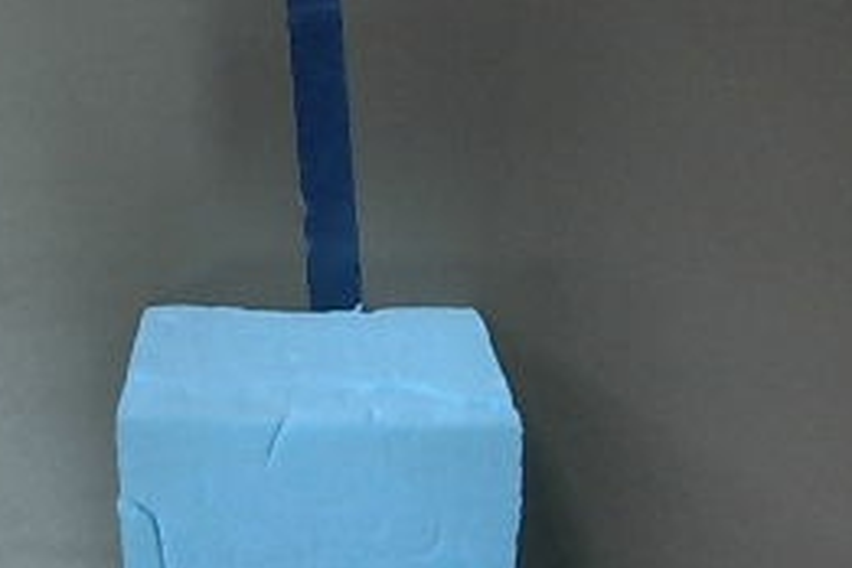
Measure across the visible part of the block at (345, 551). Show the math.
Physical size ≈ 5.8 cm
Opposite edges: (123, 549), (515, 554)
Apparent size = sqrt((515 - 123)^2 + (554 - 549)^2) = 392 px
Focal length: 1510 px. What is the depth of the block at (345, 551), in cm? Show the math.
Distance = focal length * physical size / apparent size = 1510 * 5.8 / 392 = 22.3 cm
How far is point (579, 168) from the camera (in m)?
0.278
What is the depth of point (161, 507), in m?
0.224
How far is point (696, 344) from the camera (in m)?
0.282
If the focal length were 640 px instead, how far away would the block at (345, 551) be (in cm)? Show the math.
Distance = focal length * physical size / apparent size = 640 * 5.8 / 392 = 9.5 cm
